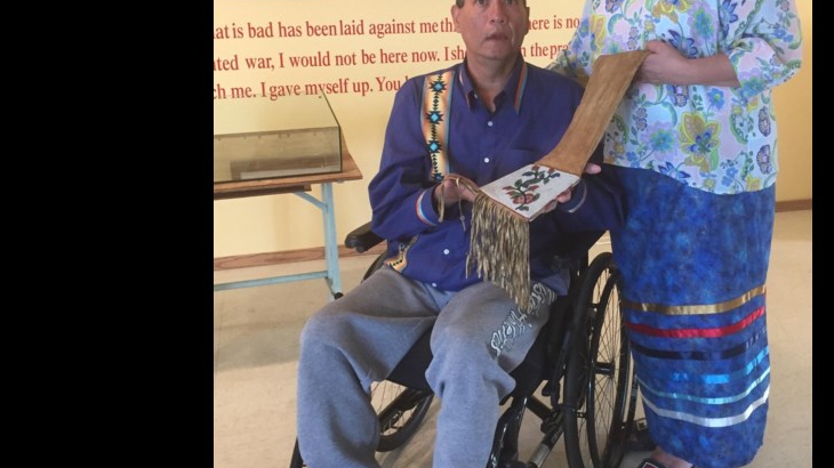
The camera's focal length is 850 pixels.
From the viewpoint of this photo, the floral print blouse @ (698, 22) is 1.79 m away.
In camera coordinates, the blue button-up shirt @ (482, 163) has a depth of 1.94 m.
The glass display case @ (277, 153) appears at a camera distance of 3.04 m.
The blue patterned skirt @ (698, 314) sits 1.95 m from the camera.
